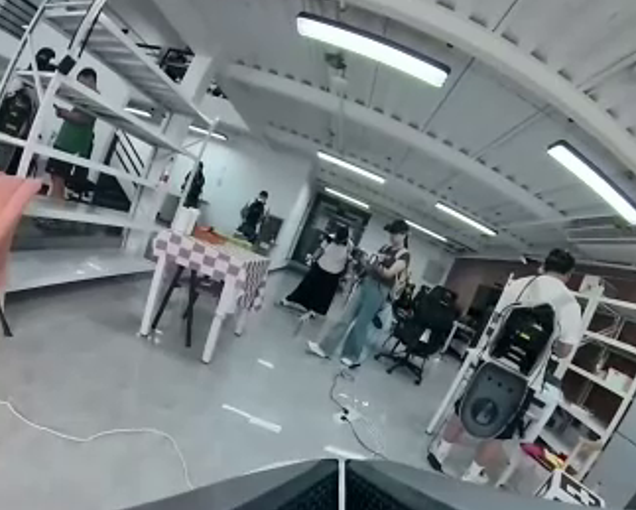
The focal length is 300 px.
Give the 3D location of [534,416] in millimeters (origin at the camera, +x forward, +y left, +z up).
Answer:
(1535, -1502, -1068)

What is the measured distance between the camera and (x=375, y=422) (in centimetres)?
191.1

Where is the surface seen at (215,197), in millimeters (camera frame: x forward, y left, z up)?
(5564, 1915, 1101)

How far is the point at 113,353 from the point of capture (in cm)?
157.9

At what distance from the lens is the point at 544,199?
342.4 cm

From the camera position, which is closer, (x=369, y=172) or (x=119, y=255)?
(x=119, y=255)

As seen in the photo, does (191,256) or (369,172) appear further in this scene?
(369,172)

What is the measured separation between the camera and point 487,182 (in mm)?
3511

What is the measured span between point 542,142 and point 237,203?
4.733 m

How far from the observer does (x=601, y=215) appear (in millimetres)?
2732

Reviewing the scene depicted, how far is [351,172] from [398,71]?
2.351 meters

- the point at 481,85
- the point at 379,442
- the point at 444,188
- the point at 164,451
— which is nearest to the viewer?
the point at 164,451

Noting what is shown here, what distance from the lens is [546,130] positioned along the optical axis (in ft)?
7.432

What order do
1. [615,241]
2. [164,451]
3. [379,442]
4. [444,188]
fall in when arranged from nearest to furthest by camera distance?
[164,451]
[379,442]
[615,241]
[444,188]

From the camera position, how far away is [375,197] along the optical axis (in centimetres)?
487.8

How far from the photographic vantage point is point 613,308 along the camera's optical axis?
2401 mm

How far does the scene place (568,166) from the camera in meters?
1.955

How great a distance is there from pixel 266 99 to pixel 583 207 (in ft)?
14.922

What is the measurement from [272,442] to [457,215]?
431.6 cm

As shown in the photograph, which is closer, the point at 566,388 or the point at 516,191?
the point at 566,388

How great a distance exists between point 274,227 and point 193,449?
14.616 feet

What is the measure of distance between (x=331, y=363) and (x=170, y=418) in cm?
178.2

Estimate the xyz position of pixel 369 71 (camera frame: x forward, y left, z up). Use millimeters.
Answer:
(2852, -482, 1878)
